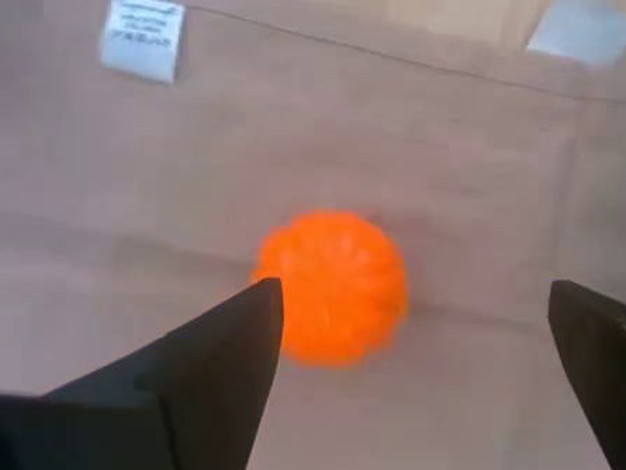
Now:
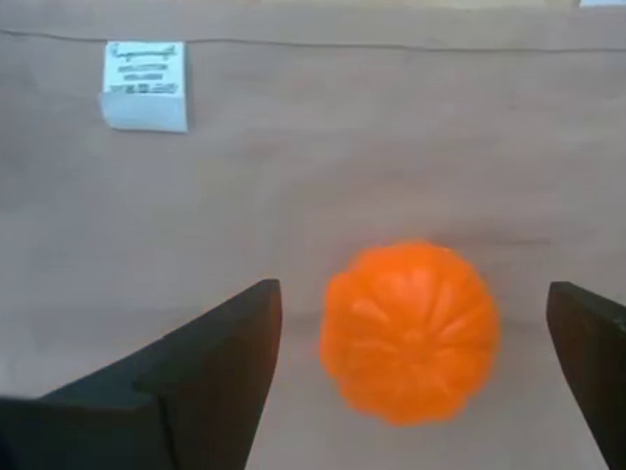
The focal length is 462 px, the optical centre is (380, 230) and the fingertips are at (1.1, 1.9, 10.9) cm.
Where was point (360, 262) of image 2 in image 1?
[297, 223]
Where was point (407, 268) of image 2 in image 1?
[335, 234]
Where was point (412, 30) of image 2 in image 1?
[388, 39]
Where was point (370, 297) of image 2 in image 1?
[298, 252]
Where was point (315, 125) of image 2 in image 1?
[286, 102]
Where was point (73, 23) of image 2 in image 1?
out of view
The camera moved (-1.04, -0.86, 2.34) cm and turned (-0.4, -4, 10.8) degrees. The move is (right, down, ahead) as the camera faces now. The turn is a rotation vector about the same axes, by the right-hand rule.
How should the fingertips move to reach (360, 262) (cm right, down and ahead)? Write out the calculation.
Same point in image 1: (297, 223)
Lens distortion: small
With the camera's turn undone = (297, 223) rotated by (0.4, 4, -10.8) degrees = (330, 232)
Disparity in x = 330 − 360 = -30 px
Pixels from centre = 330 − 380 = -50 px
Depth = (focal length × move right − pixels from centre × move ahead) / disparity = (462 × (-1.04) − (-50) × 2.34) / (-30) = (-480.48 − (-117)) / (-30) = -363.48 / (-30) = 12.1 cm
Right of the camera = (x − centre x) × depth / focal length = (360 − 380) × 12.1 / 462 = -0.5 cm
Down from the camera = (y − centre y) × depth / focal length = (262 − 230) × 12.1 / 462 = 0.8 cm
From the fingertips = (right, down, depth) − fingertips = (-0.5, 0.8, 12.1) − (1.1, 1.9, 10.9) = (-1.6, -1.1, 1.2) cm
Between the fingers? maybe
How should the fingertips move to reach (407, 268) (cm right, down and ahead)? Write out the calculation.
Same point in image 1: (335, 234)
Lens distortion: small
With the camera's turn undone = (335, 234) rotated by (0.4, 4, -10.8) degrees = (368, 236)
Disparity in x = 368 − 407 = -39 px
Pixels from centre = 368 − 380 = -12 px
Depth = (focal length × move right − pixels from centre × move ahead) / disparity = (462 × (-1.04) − (-12) × 2.34) / (-39) = (-480.48 − (-28.08)) / (-39) = -452.4 / (-39) = 11.6 cm
Right of the camera = (x − centre x) × depth / focal length = (407 − 380) × 11.6 / 462 = 0.7 cm
Down from the camera = (y − centre y) × depth / focal length = (268 − 230) × 11.6 / 462 = 1.0 cm
From the fingertips = (right, down, depth) − fingertips = (0.7, 1.0, 11.6) − (1.1, 1.9, 10.9) = (-0.4, -0.9, 0.7) cm
Between the fingers? maybe
